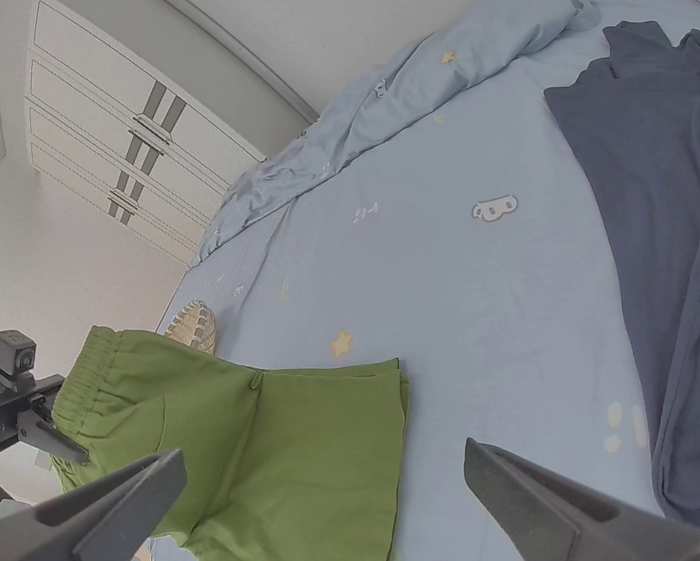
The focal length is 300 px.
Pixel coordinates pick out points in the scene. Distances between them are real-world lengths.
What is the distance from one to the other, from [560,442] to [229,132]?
1.577 metres

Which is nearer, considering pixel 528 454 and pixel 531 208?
pixel 528 454

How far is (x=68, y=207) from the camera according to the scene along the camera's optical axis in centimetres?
211.4

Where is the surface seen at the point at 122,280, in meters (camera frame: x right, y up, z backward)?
(-2.261, 0.037, -2.532)

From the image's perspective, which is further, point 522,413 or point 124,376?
point 124,376

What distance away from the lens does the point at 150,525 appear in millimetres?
53

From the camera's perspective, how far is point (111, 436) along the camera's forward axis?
186 mm

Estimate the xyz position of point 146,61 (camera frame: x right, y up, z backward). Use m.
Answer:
(-0.869, 1.003, -1.005)

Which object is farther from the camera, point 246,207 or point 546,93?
point 246,207

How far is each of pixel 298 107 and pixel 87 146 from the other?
1378mm

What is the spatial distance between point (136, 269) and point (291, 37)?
2.457 metres

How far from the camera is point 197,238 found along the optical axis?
2112 millimetres

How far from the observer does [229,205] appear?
109.2cm

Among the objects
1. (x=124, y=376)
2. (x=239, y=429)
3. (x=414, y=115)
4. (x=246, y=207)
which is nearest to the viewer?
(x=124, y=376)

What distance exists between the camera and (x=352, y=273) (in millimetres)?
437

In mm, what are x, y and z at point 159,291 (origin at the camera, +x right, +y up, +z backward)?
(-1881, -90, -2639)

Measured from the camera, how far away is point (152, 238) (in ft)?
7.265

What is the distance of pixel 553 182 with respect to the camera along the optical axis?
0.286 m

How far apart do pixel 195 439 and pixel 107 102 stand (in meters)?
1.828

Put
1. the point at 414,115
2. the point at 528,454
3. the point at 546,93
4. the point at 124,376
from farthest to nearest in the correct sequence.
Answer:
the point at 414,115 → the point at 546,93 → the point at 124,376 → the point at 528,454

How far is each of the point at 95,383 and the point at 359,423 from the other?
24.3 centimetres

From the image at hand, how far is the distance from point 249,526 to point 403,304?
283mm

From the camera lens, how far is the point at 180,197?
1.745 meters
